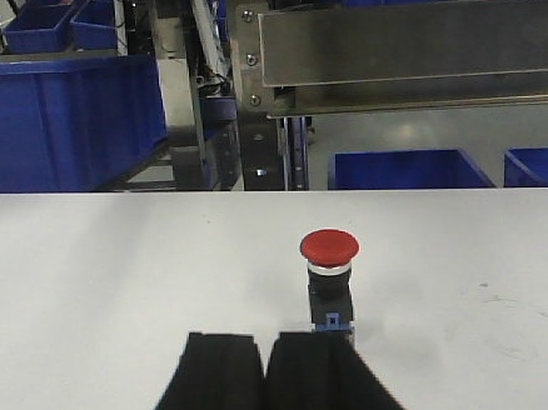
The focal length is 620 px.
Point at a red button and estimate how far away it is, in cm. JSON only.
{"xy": [324, 246], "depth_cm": 40.1}
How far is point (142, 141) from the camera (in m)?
1.026
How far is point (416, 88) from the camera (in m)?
0.624
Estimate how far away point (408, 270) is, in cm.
50.2
